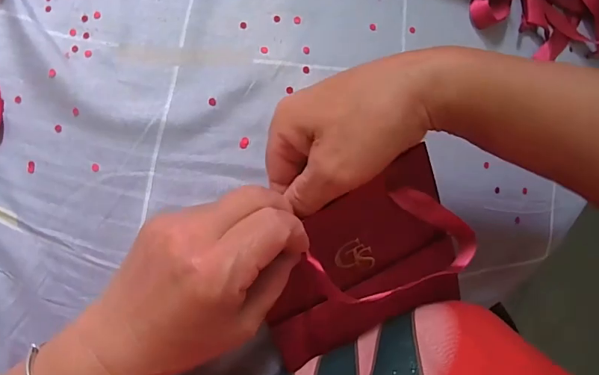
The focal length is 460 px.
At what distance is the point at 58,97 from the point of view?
292mm

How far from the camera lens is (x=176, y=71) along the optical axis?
31.1cm

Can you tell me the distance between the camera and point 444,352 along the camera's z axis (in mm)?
241

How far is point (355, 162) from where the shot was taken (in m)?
0.225

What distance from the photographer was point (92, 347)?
0.207 metres

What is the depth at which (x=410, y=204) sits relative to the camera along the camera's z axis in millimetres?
286

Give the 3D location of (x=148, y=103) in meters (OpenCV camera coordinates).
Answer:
(-0.105, -0.059, 0.304)

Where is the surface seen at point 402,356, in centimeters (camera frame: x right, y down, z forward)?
(6.4, 9.9, 25.4)

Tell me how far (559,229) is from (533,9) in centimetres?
19.5

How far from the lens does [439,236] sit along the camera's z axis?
31.6cm

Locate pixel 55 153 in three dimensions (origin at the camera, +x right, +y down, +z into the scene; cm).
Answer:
(-17.2, -2.3, 29.3)

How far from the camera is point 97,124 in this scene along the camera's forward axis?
0.974 feet

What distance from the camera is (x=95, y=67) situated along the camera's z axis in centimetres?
29.9
